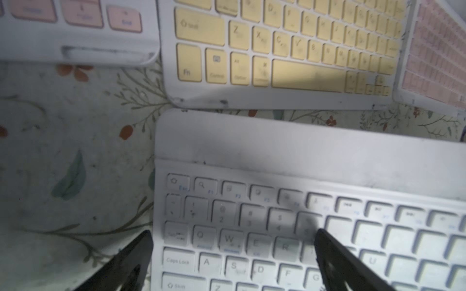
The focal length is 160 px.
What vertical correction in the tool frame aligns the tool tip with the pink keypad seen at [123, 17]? Up: 0.105 m
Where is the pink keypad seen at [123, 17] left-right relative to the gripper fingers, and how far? Left: 0.055 m
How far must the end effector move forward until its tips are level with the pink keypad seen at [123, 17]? 0.039 m
